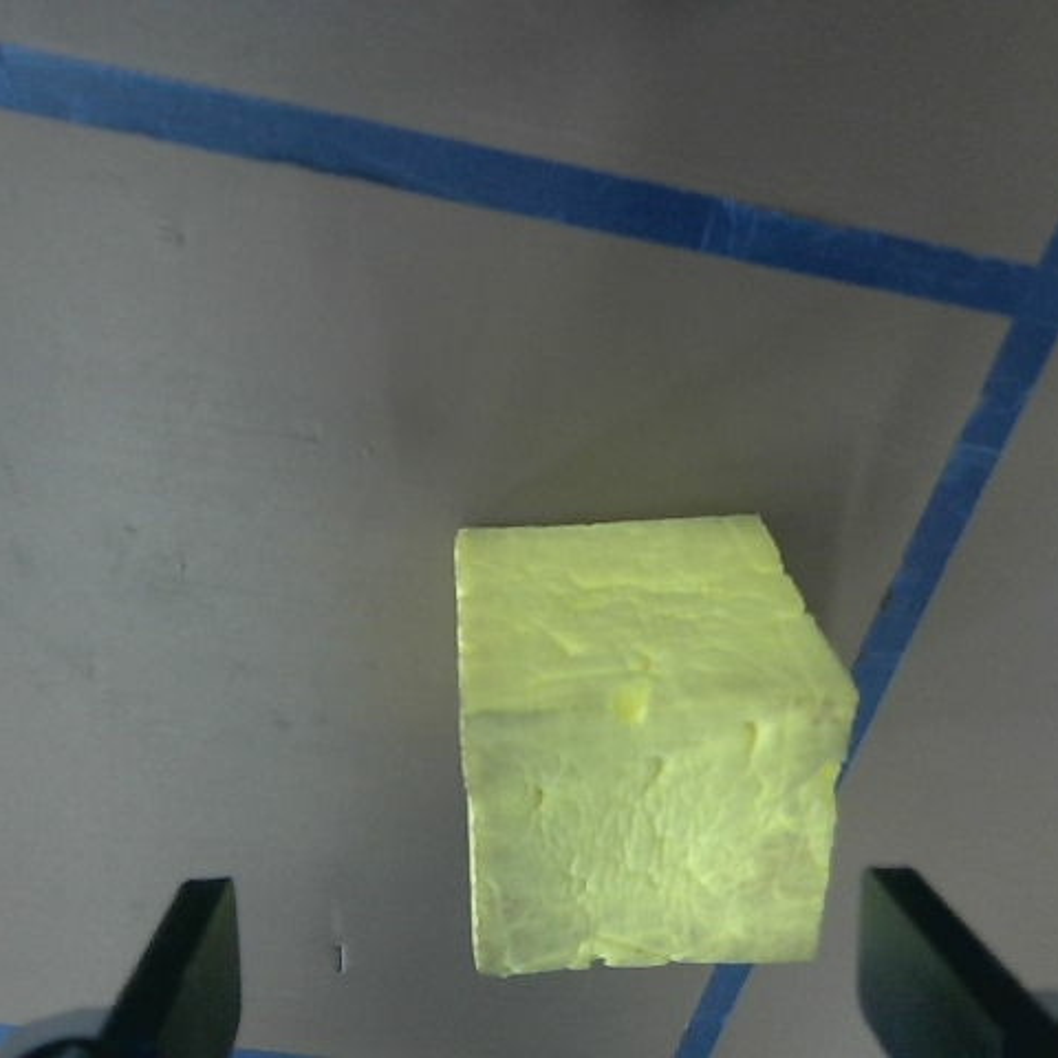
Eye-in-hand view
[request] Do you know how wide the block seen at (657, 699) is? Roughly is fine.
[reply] 6 cm
